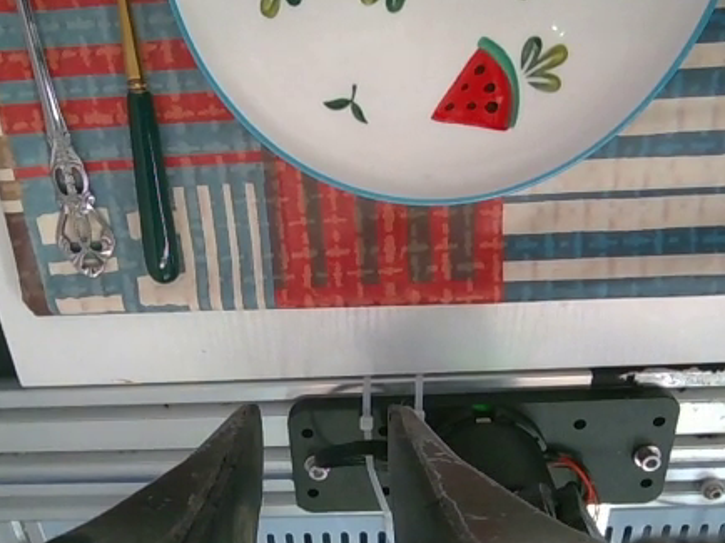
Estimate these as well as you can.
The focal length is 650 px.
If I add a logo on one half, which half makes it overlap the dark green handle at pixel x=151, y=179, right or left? Left.
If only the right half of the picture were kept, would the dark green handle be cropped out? Yes.
